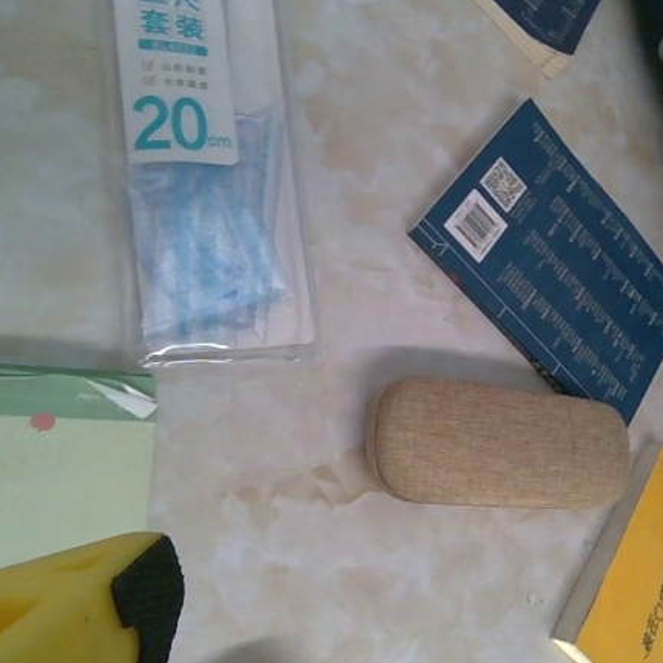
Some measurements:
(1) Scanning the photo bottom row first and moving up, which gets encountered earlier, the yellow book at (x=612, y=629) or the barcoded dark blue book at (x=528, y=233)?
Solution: the yellow book
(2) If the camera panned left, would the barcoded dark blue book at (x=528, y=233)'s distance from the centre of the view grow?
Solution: yes
